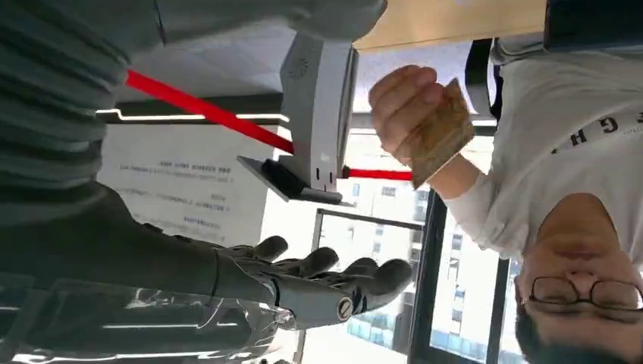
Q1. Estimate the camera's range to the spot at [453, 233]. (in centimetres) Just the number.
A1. 259.1

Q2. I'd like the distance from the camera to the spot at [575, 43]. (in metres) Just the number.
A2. 0.279

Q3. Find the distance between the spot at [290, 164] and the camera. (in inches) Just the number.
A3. 46.0

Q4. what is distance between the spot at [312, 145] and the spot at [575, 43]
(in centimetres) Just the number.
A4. 89.5

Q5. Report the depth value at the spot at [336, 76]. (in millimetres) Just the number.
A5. 1279

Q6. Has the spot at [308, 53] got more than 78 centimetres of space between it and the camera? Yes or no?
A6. yes

